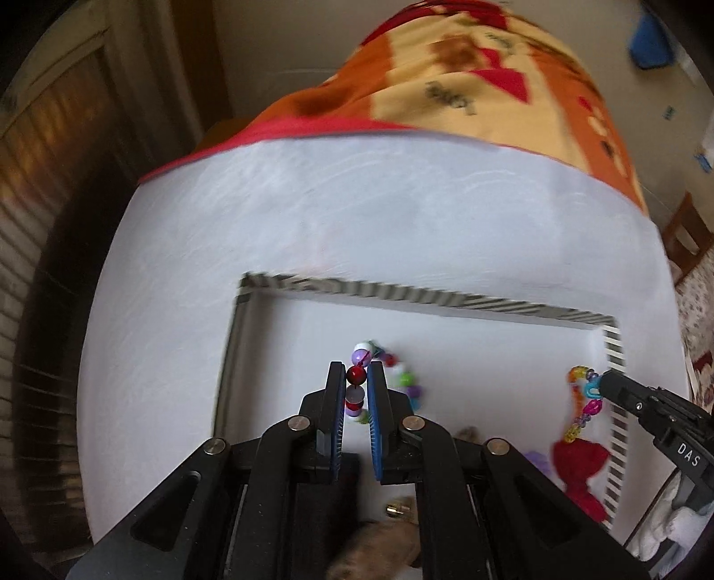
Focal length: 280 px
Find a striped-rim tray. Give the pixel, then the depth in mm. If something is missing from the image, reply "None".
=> <446, 299>, 179 mm
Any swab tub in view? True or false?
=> false
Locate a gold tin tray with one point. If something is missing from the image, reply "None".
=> None
